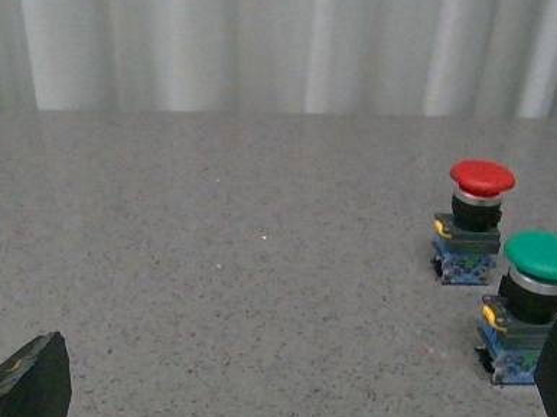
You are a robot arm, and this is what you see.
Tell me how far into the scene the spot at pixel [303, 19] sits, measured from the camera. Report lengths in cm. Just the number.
65.2
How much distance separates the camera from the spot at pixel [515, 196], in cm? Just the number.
51.0
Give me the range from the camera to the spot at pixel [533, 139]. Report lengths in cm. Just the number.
64.4
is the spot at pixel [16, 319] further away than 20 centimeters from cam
Yes.
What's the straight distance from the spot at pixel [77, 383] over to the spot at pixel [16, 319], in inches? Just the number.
2.8
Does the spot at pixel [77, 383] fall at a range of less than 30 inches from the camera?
Yes.
